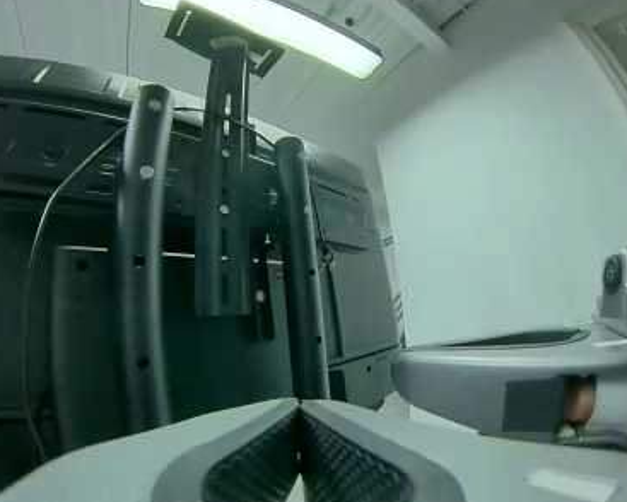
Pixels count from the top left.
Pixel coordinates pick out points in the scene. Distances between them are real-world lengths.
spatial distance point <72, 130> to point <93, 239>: 5.2 inches
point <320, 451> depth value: 3.2 inches
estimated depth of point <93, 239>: 9.5 inches
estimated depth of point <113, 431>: 7.6 inches
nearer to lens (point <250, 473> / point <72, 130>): point <250, 473>
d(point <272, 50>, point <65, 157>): 19.9 inches
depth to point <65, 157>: 8.0 inches
